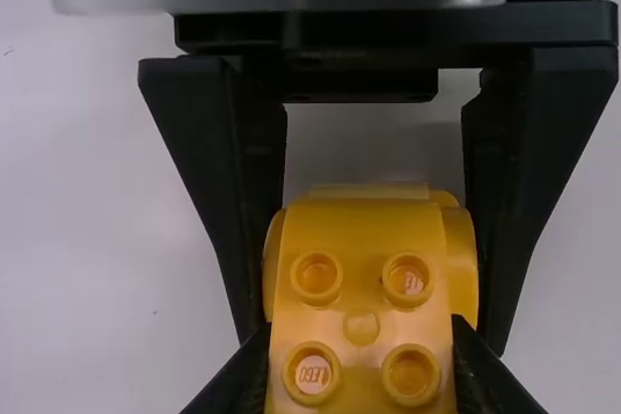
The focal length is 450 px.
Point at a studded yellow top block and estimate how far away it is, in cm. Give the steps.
Pixel: (369, 267)
Edge pixels: (268, 319), (475, 322)
Apparent span = sqrt((475 - 268)^2 + (322 - 319)^2) = 207 px
Physical span: about 4.1 cm
Depth = focal length * physical span / apparent span = 450 * 4.1 / 207 = 8.9 cm
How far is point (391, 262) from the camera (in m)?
0.080
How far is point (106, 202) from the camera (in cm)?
15.3
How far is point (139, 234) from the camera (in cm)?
14.6
